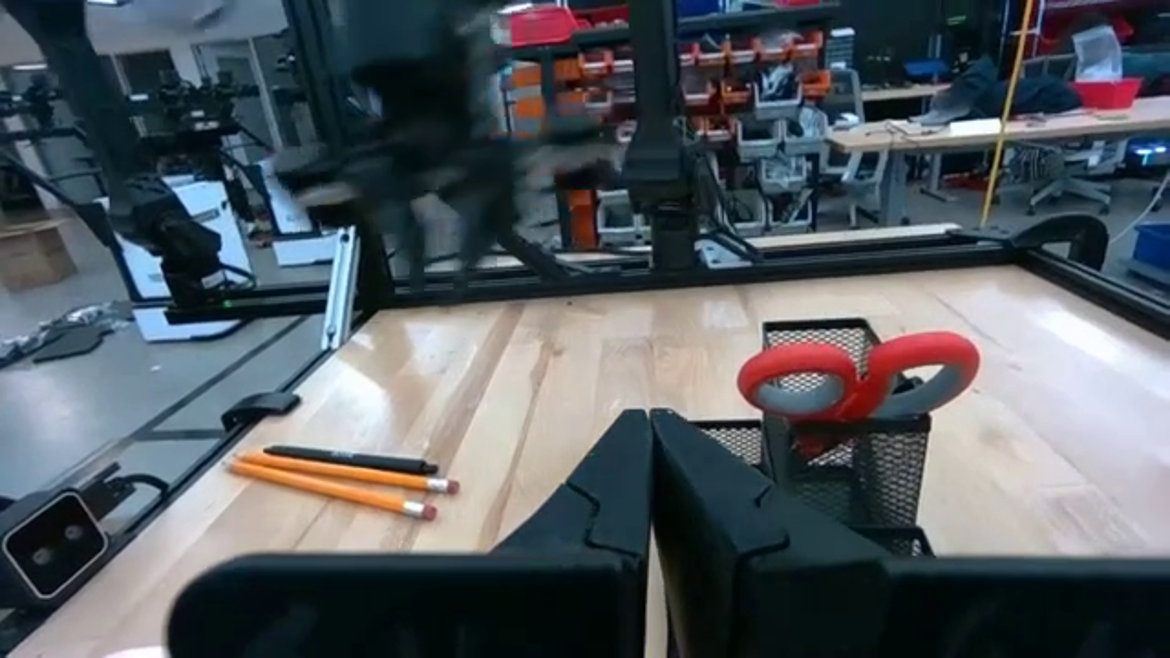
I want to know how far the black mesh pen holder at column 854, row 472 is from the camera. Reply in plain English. Roughly 0.250 meters from the viewpoint.
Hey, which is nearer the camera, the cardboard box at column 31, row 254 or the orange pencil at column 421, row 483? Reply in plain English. The orange pencil is in front.
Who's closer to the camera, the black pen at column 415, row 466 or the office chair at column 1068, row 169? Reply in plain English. The black pen is closer to the camera.
